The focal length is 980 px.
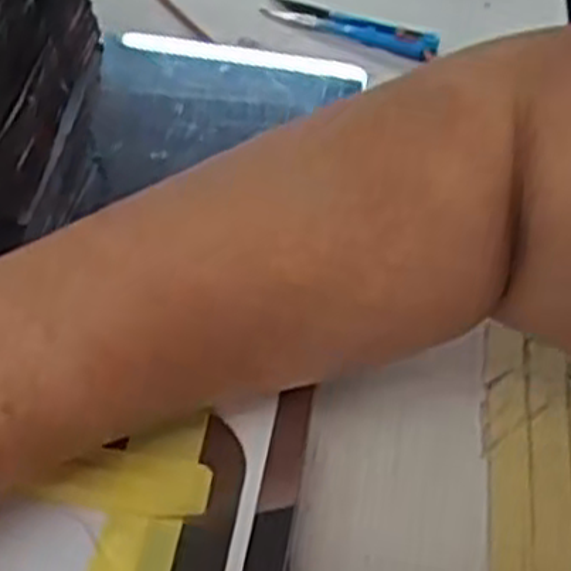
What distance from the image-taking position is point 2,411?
266 millimetres

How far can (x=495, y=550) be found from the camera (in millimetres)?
327

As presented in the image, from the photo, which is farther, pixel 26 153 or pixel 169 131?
pixel 169 131

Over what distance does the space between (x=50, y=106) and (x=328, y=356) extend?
0.617 ft

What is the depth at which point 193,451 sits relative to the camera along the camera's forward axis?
32.2cm

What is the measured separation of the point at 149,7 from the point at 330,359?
0.34 m

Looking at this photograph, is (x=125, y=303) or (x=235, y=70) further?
(x=235, y=70)

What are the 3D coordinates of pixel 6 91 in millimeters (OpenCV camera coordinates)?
(-109, -75, 388)

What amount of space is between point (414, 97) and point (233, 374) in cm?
10.7

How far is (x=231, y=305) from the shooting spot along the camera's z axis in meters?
0.29

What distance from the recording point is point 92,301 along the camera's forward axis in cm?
27.9

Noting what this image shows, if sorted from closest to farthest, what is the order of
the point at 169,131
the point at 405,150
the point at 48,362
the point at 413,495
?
the point at 48,362 → the point at 405,150 → the point at 413,495 → the point at 169,131

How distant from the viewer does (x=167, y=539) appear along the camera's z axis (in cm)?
29.9

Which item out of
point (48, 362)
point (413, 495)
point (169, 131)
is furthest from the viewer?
point (169, 131)

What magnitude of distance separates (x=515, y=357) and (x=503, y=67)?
125 mm

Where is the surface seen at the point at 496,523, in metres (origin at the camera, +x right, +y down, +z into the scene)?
(0.073, 0.083, 0.335)

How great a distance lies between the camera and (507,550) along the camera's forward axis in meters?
0.33

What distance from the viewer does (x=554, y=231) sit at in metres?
0.30

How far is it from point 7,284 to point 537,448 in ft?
0.66

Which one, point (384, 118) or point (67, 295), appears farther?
point (384, 118)

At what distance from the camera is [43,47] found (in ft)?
1.41

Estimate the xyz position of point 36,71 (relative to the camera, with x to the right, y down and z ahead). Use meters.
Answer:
(-0.104, -0.089, 0.417)

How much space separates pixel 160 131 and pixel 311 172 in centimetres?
15.8
